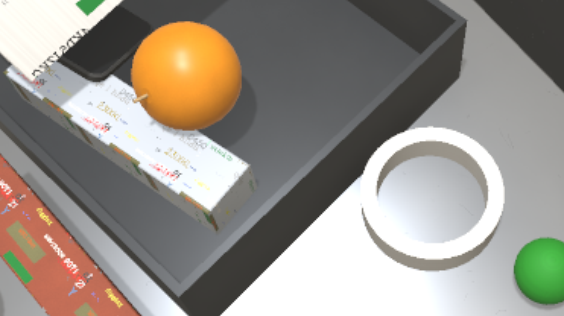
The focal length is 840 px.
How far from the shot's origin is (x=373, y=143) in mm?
575

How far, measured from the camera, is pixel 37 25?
1.787ft

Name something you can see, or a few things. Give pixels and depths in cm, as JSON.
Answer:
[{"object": "ball", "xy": [548, 271], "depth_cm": 51.0}, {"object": "box", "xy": [44, 257], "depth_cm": 49.6}]

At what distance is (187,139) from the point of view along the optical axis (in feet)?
1.91

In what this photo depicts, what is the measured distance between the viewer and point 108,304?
0.48 m

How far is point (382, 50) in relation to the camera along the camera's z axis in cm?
64.0

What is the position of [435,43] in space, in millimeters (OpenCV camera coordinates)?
(103, -77, 553)

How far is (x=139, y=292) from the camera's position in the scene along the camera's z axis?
0.58 meters

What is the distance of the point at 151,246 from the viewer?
0.59 metres

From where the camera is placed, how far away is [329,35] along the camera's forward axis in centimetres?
65.2
